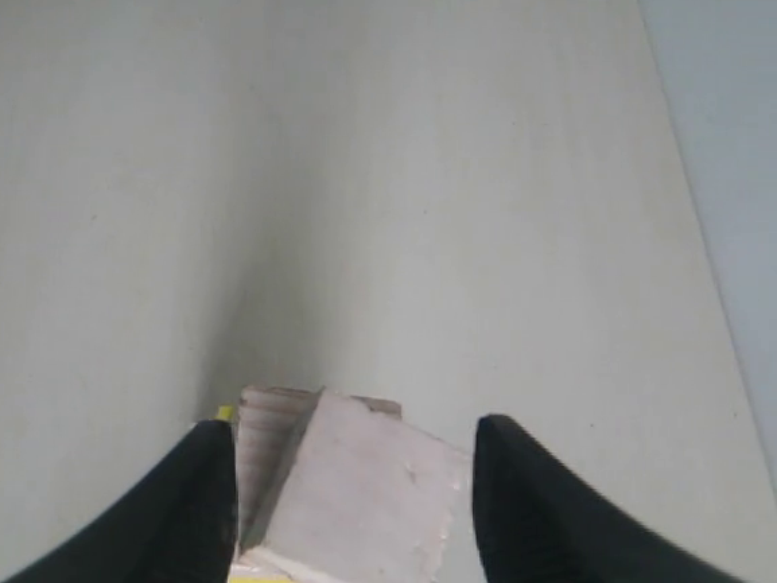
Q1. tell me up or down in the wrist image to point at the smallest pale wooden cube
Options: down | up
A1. down

